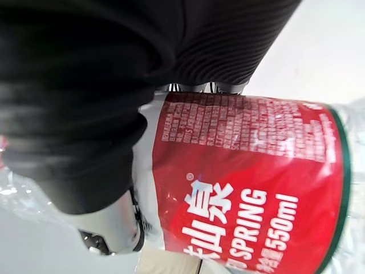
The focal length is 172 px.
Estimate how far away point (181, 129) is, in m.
0.075
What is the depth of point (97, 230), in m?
0.067
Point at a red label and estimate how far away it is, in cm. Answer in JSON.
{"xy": [245, 172], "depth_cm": 6.6}
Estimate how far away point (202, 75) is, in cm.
7.3
